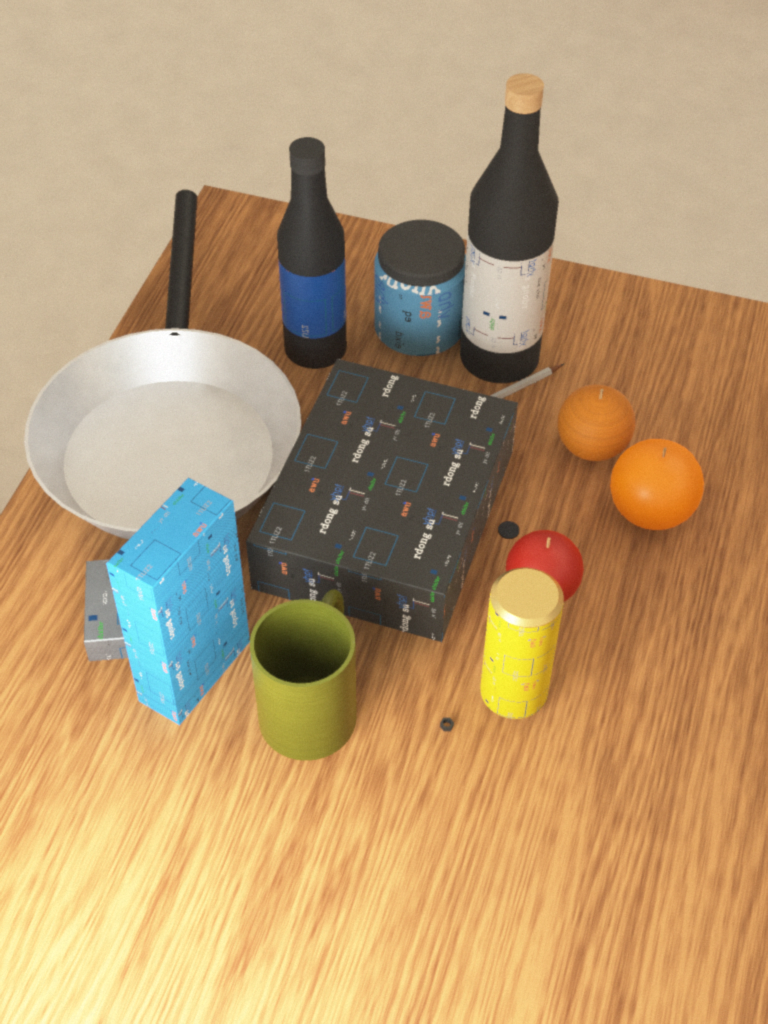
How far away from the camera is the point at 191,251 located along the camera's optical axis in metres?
1.400

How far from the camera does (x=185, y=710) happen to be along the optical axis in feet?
3.715

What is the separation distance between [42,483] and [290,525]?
0.222m

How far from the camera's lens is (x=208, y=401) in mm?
1348

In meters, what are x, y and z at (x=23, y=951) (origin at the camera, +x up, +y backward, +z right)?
(-0.307, -1.021, -0.252)

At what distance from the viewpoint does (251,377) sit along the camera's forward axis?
133.9cm

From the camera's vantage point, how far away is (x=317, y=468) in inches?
47.85

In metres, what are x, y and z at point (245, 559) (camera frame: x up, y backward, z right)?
(-0.040, -1.238, -0.117)

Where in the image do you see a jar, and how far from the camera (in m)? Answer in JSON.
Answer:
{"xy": [419, 287], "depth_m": 1.324}

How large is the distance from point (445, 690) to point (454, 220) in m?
1.459

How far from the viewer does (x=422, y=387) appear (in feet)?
4.183

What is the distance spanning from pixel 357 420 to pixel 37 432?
283 mm

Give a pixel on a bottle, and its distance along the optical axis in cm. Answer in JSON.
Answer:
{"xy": [509, 246], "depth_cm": 124.2}

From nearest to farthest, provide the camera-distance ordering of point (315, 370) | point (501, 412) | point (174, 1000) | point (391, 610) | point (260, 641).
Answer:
point (174, 1000), point (260, 641), point (391, 610), point (501, 412), point (315, 370)

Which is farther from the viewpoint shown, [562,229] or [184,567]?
[562,229]

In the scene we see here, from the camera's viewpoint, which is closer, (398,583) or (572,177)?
(398,583)

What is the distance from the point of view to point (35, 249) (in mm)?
2417

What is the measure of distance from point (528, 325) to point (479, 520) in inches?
8.25

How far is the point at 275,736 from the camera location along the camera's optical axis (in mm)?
1103
